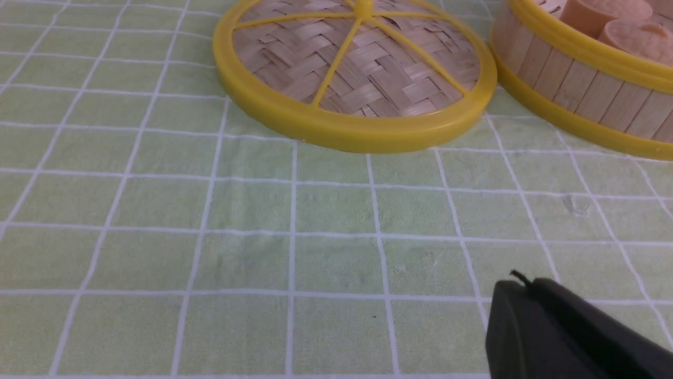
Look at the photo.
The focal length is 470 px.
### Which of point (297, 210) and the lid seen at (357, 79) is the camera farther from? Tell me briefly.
Farther: the lid seen at (357, 79)

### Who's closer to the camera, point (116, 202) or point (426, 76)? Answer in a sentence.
Point (116, 202) is nearer the lens.

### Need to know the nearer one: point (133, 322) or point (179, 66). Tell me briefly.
Point (133, 322), it seems.

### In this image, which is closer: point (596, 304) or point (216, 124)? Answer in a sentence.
The closer one is point (596, 304).

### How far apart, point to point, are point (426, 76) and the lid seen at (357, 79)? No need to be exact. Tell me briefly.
0.05 metres

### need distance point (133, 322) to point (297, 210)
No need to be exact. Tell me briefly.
About 0.10 metres, straight-line.

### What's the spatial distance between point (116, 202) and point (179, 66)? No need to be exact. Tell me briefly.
Straight line: 0.13 metres.

